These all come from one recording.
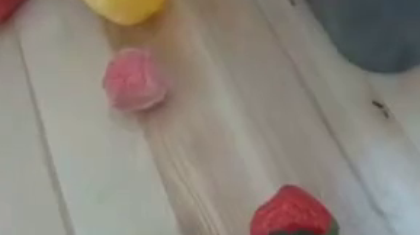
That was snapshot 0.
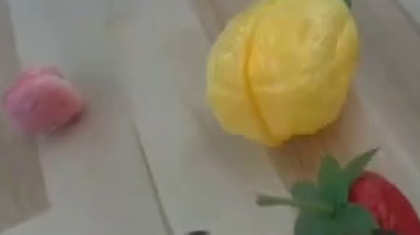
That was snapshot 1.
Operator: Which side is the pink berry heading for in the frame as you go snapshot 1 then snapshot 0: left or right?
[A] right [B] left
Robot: [A]
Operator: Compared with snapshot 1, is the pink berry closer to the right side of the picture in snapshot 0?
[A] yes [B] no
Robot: [A]
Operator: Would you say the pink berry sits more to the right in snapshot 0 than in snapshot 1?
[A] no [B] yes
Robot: [B]
